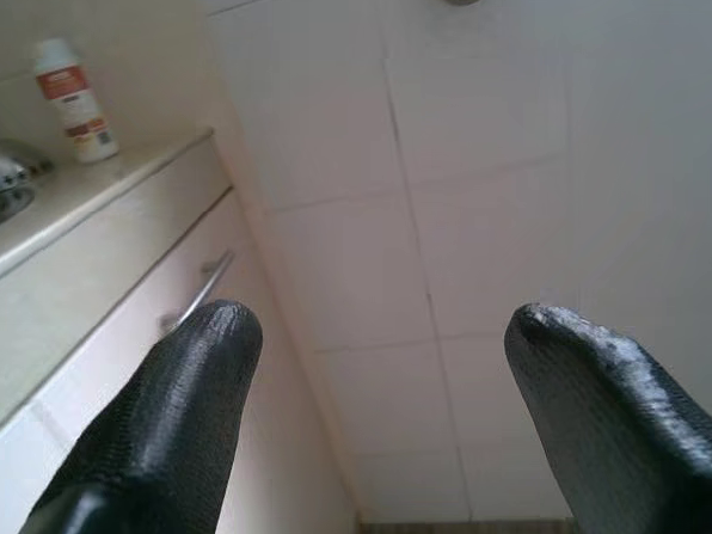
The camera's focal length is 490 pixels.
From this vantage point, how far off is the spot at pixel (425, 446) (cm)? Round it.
81
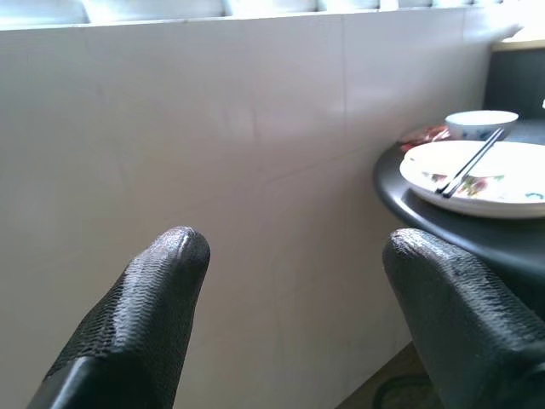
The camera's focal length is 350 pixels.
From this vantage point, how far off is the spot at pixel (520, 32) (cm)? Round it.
85
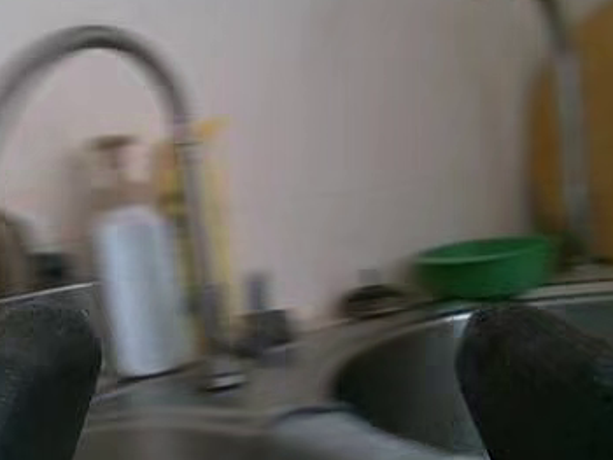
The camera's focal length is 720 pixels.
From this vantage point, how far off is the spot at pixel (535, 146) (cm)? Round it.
81
